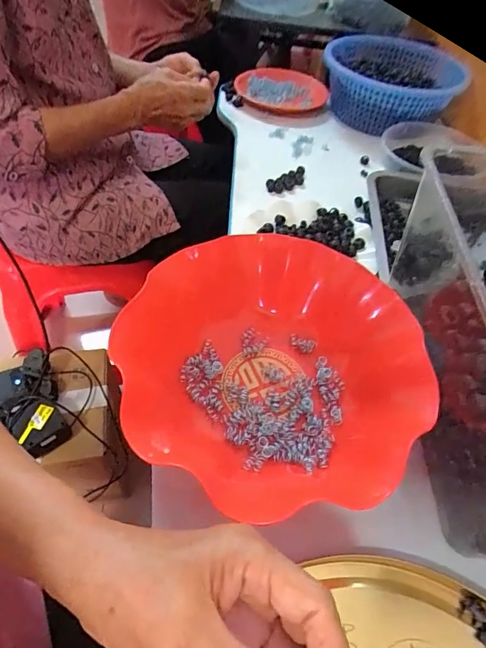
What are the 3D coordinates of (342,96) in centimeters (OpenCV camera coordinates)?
(18.7, -42.9, 76.3)

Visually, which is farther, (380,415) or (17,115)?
(17,115)

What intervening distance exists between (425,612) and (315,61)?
1.852 m

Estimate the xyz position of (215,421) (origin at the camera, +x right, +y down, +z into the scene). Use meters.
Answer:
(-0.022, 0.077, 0.321)

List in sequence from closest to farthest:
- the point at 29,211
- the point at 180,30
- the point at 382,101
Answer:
the point at 29,211 → the point at 382,101 → the point at 180,30

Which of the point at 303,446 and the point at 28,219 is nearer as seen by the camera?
the point at 303,446

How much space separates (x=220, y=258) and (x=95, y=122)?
1.441 feet

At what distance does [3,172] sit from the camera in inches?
21.50

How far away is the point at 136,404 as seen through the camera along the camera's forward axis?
0.901 ft

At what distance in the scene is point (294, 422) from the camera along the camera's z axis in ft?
1.056

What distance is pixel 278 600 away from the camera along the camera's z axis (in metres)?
0.179

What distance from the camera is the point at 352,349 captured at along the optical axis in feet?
1.146

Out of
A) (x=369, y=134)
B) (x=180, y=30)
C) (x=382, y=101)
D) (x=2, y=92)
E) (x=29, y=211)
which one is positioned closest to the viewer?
(x=2, y=92)

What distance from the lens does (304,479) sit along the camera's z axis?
28.6 cm

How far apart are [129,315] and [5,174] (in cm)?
39.6

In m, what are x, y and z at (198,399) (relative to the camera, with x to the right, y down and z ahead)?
(-0.036, 0.062, 0.329)

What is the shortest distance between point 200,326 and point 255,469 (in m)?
0.126

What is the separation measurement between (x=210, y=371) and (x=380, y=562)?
0.603 feet

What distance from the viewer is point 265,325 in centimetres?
37.5

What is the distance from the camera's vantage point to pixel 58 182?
621mm

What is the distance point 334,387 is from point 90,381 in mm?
580

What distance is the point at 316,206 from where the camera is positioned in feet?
1.889

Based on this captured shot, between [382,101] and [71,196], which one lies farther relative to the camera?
[382,101]
